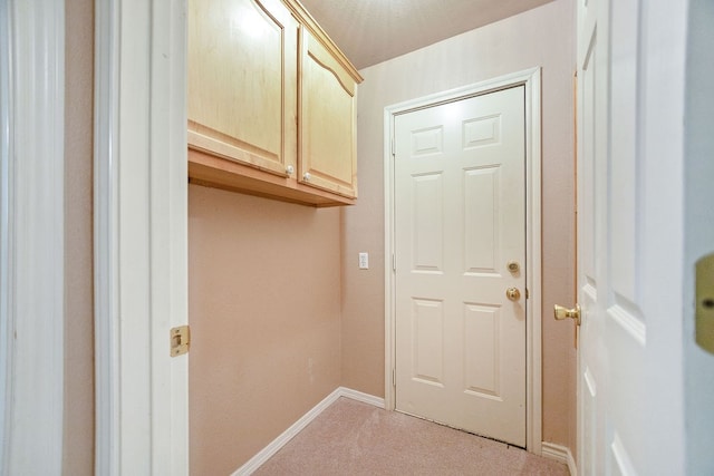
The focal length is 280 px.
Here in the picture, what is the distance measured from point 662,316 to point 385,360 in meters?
1.92

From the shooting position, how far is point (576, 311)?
0.87 m

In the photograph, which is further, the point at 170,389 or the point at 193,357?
the point at 193,357

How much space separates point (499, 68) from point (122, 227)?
202cm

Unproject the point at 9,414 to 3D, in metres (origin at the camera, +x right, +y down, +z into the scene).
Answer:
(-0.54, 0.27, 0.43)

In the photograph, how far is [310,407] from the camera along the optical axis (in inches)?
73.9

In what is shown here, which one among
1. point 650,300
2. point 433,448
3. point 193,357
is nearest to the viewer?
point 650,300

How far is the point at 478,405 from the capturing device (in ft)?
5.70

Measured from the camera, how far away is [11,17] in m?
0.45

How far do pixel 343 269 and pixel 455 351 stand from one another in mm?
979

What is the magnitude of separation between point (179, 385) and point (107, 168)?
1.50ft

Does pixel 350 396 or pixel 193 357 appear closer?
pixel 193 357

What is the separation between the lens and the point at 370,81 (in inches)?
83.0

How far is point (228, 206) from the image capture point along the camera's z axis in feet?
4.47

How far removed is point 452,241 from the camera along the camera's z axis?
182cm

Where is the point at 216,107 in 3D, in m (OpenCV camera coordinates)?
(-0.47, -0.44, 0.93)

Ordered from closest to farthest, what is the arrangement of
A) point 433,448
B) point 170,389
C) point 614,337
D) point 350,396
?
point 614,337 → point 170,389 → point 433,448 → point 350,396

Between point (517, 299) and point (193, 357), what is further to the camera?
point (517, 299)

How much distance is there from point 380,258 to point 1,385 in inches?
70.2

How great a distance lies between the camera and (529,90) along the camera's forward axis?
1614mm

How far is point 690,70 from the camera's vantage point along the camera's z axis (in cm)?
24

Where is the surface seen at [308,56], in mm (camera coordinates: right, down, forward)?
(-227, -851, 1309)

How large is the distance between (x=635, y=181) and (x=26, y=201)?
3.00 feet
